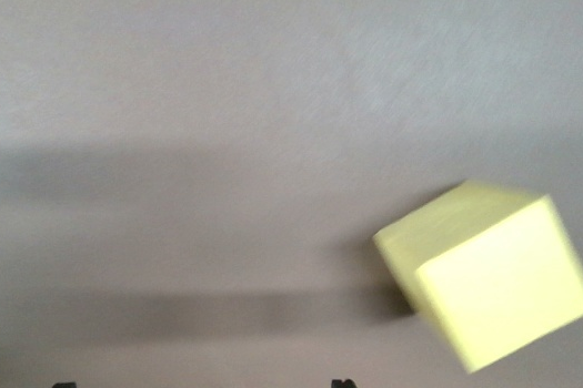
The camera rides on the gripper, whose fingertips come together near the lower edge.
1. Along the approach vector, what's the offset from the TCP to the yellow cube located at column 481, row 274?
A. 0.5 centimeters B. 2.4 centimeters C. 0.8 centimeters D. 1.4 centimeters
B
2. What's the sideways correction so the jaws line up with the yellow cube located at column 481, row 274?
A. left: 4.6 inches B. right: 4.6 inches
B
